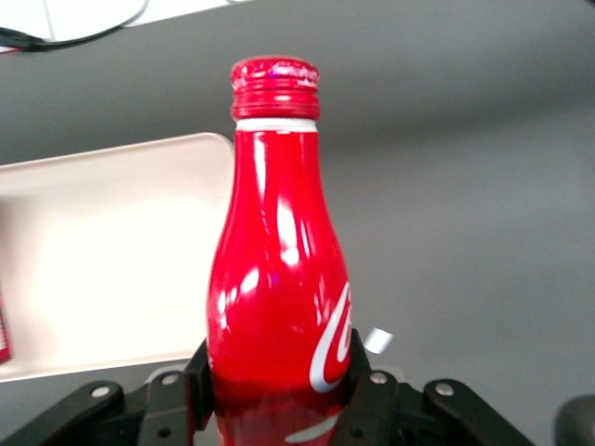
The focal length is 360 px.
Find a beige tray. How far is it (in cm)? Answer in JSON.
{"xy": [110, 231], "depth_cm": 44.7}
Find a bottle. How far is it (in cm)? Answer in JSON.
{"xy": [280, 292], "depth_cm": 10.6}
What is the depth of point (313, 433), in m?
0.117
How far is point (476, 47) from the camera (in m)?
0.423
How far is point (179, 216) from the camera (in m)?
0.442
